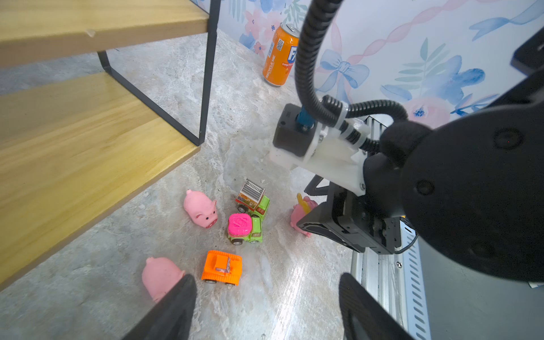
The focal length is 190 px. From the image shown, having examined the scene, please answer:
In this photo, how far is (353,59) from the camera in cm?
54.1

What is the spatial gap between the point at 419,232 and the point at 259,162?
0.274 meters

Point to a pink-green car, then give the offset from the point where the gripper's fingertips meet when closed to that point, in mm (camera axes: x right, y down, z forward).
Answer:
[244,228], offset (-27, 11, 136)

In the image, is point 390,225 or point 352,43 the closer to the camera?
point 390,225

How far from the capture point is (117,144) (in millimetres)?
253

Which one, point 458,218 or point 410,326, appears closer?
point 458,218

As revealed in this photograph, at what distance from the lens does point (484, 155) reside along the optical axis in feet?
0.217

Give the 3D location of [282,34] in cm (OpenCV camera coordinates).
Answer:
(3.3, -28.5, 41.6)

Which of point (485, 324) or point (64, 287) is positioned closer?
point (64, 287)

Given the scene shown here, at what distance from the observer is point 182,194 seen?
0.260 metres

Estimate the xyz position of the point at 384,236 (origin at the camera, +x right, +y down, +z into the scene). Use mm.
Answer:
(108, 54, 175)

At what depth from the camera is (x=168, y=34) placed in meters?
0.150

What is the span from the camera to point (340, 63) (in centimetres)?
55.8

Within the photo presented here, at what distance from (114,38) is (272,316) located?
276 mm

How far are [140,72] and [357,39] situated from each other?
0.527m

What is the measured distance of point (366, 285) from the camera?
0.940ft

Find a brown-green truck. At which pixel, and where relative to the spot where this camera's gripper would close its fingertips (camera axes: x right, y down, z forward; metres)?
[253, 198], offset (-0.019, -0.020, 0.159)

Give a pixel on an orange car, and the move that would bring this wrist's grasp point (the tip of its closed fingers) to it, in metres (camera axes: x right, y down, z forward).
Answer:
(221,268), offset (-0.047, 0.041, 0.105)

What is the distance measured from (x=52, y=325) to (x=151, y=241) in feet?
0.295

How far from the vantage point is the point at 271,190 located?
320mm
